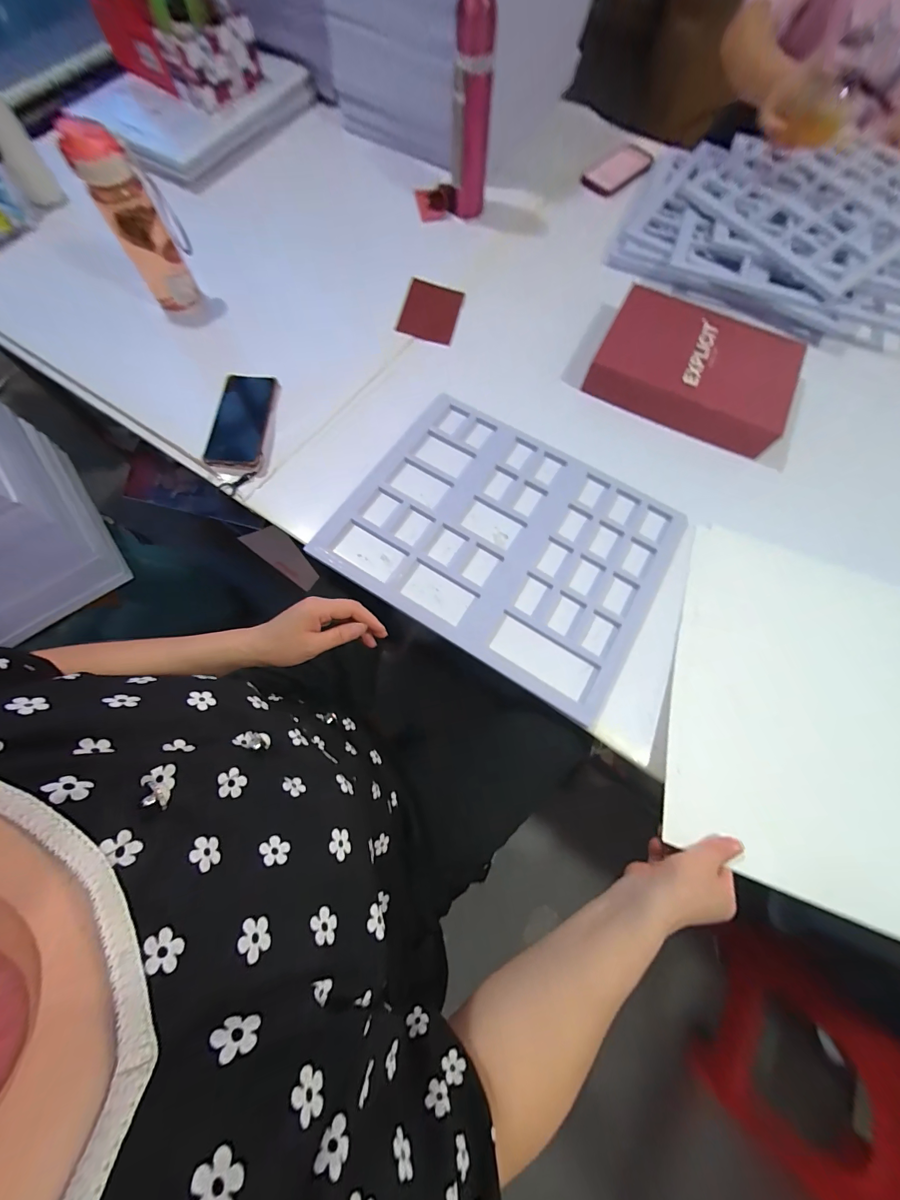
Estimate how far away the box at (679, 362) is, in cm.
61.8
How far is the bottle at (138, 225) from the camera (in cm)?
57.2
